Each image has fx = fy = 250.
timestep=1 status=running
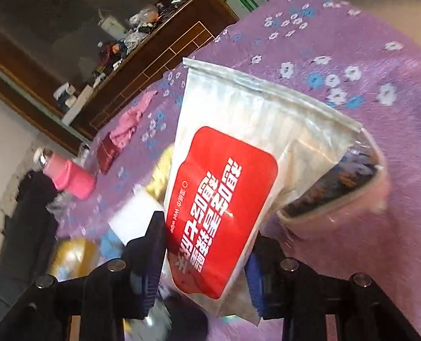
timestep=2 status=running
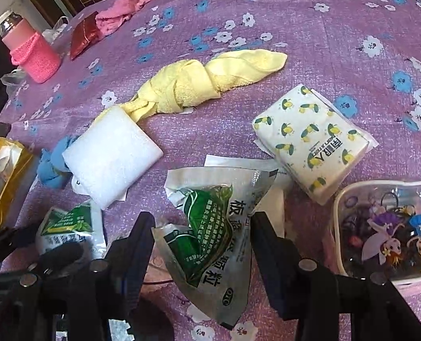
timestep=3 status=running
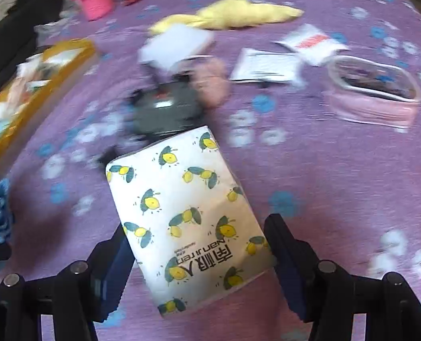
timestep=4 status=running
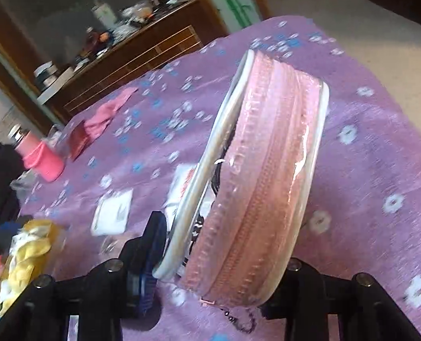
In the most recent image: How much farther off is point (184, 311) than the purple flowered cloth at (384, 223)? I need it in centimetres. 4.1 cm.
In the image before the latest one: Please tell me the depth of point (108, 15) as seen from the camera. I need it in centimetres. 47.4 cm.
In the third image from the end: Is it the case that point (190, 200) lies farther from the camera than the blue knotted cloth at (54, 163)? No.
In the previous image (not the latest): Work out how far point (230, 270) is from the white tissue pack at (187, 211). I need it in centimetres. 3.0 cm.
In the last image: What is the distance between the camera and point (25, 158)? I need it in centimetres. 51.8 cm.
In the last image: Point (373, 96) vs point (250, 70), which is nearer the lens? Point (250, 70).
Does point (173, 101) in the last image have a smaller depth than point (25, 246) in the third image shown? No.
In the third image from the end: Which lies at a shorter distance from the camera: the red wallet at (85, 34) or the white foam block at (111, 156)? The white foam block.
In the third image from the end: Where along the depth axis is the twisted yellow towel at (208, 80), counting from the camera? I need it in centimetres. 21.0 cm.
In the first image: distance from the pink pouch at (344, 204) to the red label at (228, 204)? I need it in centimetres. 11.6 cm.
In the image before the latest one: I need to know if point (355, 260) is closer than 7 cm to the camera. No.
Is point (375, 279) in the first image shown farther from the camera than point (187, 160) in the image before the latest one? Yes.
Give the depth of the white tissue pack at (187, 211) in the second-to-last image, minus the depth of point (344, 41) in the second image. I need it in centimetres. -10.7 cm.
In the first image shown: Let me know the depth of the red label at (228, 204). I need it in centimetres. 8.5 cm.
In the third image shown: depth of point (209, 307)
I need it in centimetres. 14.2 cm.
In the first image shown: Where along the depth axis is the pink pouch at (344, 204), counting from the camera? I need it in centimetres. 15.7 cm.
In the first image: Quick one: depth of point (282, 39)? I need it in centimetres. 38.9 cm.
